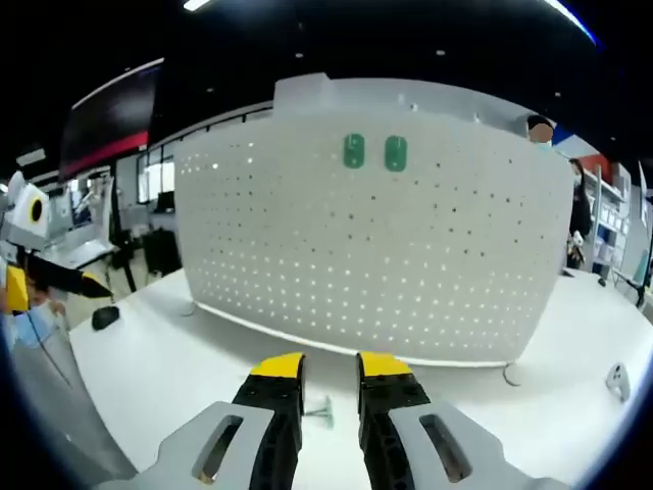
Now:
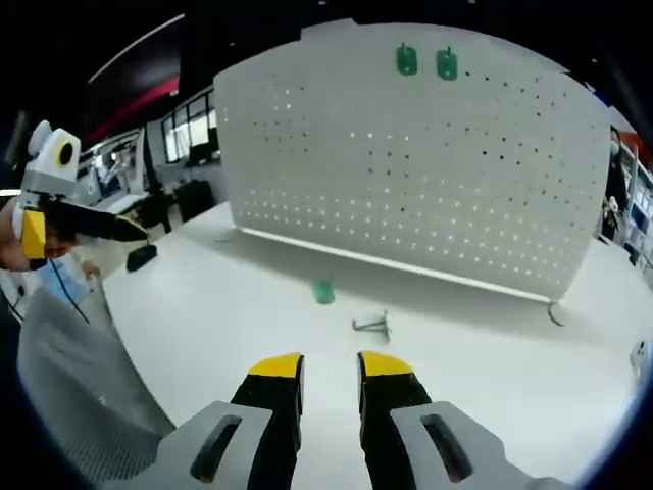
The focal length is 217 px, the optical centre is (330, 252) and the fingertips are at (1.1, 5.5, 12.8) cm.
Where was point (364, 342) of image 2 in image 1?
[311, 425]
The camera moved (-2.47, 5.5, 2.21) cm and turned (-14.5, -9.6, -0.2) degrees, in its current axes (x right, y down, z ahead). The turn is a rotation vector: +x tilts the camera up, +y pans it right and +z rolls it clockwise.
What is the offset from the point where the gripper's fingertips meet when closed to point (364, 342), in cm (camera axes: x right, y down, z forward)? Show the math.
Match in image 1: (311, 425)
Lens distortion: too large to triangulate
Estimated depth ≈ 23.0 cm
Right of the camera ≈ 3.9 cm
Down from the camera ≈ 10.2 cm
From the fingertips = (right, down, depth) − fingertips = (3.9, 10.2, 23.0) − (1.1, 5.5, 12.8) = (2.8, 4.7, 10.2) cm
Between the fingers? no
